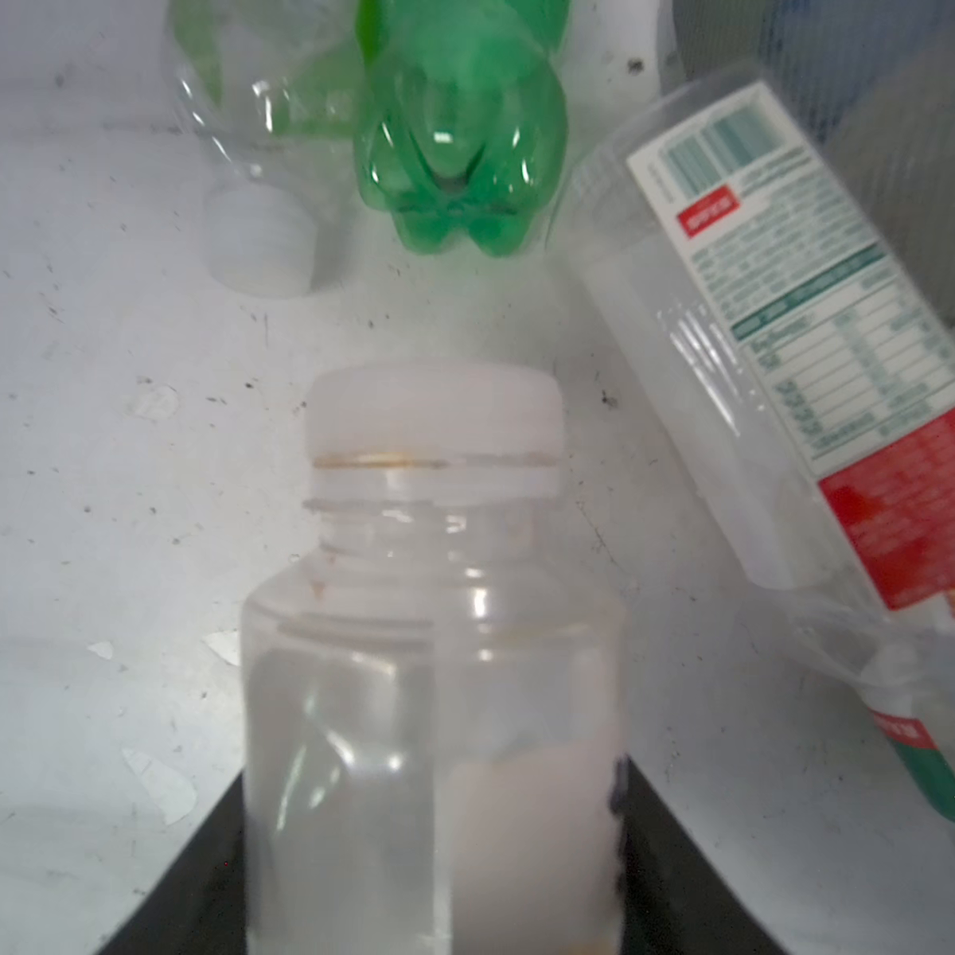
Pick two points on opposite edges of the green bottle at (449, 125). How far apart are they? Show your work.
Real size ≈ 5.8 cm
Edges: (357, 124), (567, 128)
Size in pixels = √((567 - 357)² + (128 - 124)²) = 210 px
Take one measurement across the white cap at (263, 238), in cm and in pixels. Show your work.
Real size ≈ 3.2 cm
Edges: (204, 234), (315, 243)
Size in pixels = √((315 - 204)² + (243 - 234)²) = 111 px
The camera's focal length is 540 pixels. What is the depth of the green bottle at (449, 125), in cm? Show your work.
Distance from the camera = focal length · real size / size in pixels = 540 · 5.8 / 210 = 14.9 cm
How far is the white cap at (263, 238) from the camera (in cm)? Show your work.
Distance from the camera = focal length · real size / size in pixels = 540 · 3.2 / 111 = 15.6 cm
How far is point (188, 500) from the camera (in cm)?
18.4
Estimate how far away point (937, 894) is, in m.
0.154
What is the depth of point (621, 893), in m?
0.072
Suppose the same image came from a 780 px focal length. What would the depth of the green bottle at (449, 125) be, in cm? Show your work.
Distance from the camera = focal length · real size / size in pixels = 780 · 5.8 / 210 = 21.5 cm
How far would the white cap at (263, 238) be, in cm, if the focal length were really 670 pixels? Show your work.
Distance from the camera = focal length · real size / size in pixels = 670 · 3.2 / 111 = 19.3 cm
